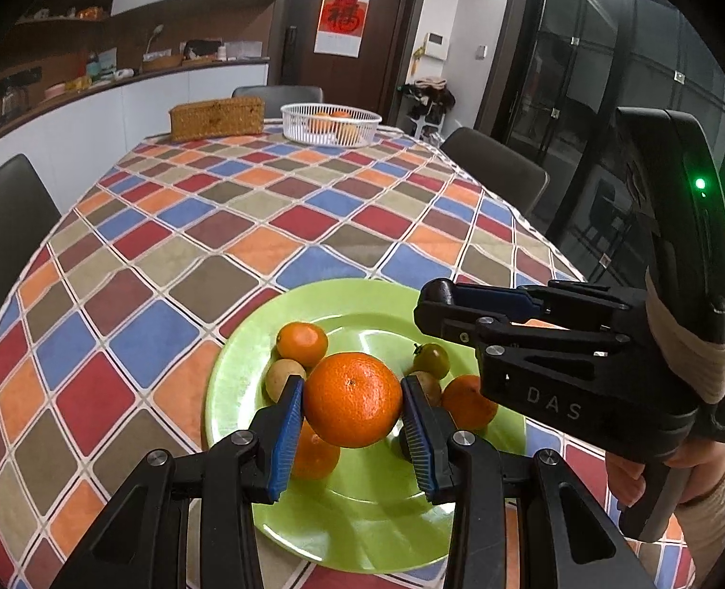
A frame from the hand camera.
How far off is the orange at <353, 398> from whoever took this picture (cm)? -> 9.9 cm.
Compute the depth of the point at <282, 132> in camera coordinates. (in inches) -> 27.5 in.
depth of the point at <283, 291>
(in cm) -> 25.9 cm.
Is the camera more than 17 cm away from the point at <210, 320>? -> Yes.
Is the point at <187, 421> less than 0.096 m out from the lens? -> No.
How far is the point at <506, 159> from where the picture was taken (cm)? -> 59.3 cm.
